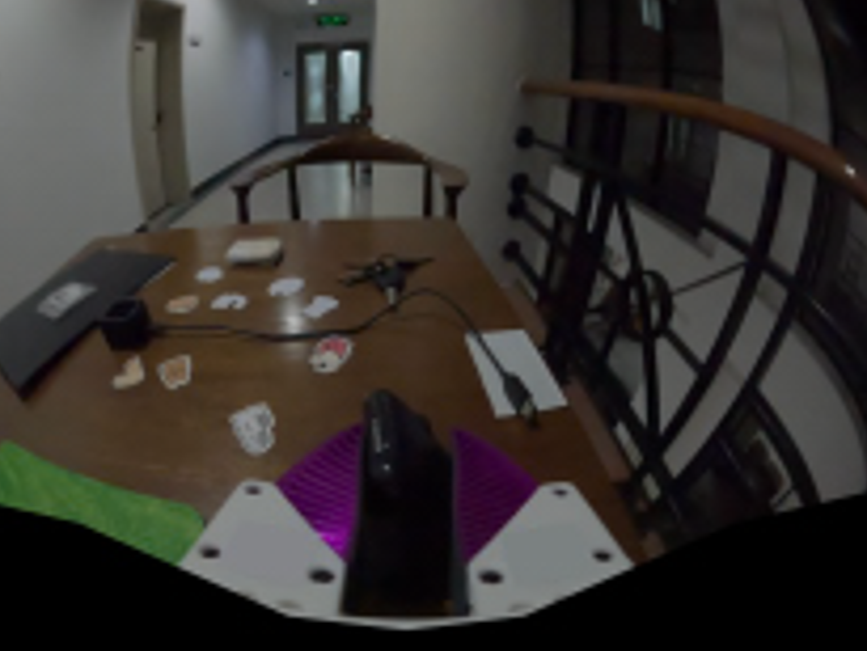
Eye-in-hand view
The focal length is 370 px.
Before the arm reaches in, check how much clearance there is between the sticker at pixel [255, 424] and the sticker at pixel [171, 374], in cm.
6.2
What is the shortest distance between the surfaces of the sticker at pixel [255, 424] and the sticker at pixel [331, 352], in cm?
5.2
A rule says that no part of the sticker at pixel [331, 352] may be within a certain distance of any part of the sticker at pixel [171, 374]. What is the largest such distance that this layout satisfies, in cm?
10.5
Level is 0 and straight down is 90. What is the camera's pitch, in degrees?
36
